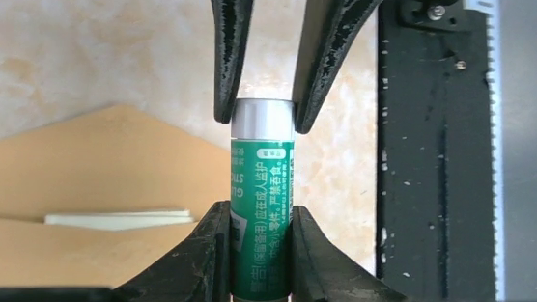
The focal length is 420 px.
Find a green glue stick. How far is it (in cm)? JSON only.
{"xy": [263, 134], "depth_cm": 11.9}
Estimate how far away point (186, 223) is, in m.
0.300
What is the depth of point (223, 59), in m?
0.107
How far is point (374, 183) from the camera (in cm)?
35.2
